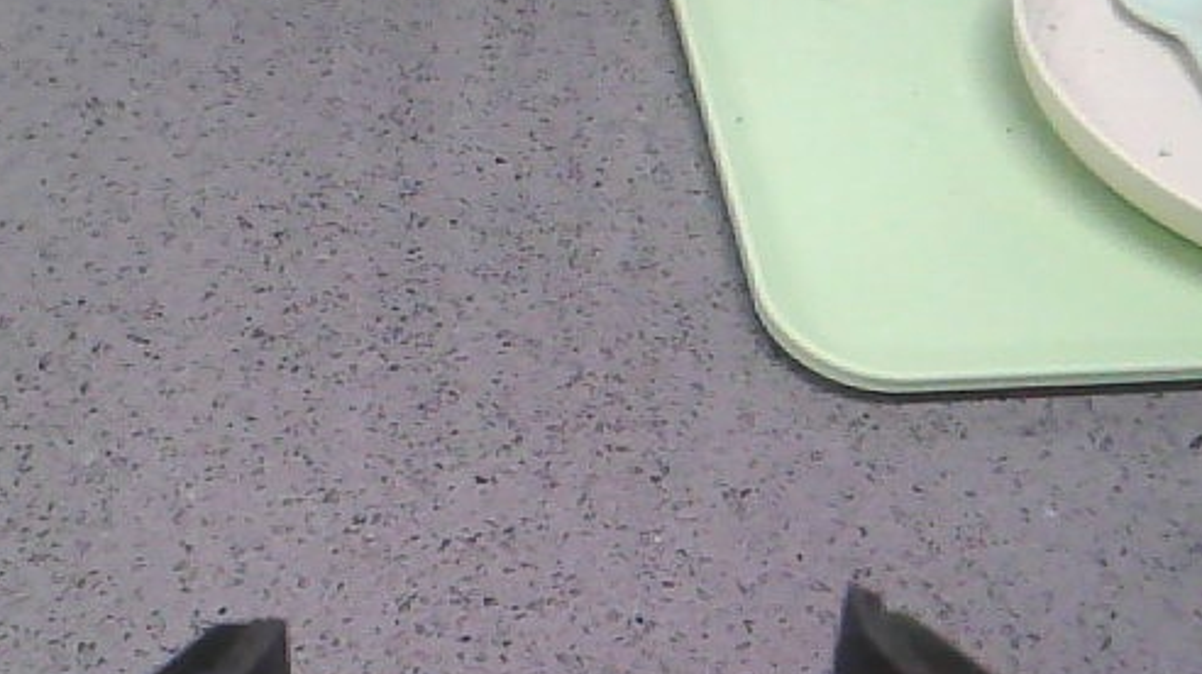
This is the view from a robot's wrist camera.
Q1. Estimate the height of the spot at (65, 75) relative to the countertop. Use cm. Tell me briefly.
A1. Relative to the countertop, the height of the spot at (65, 75) is 0.0 cm.

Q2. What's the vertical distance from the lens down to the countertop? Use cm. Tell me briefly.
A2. The camera is 25.0 cm above the countertop.

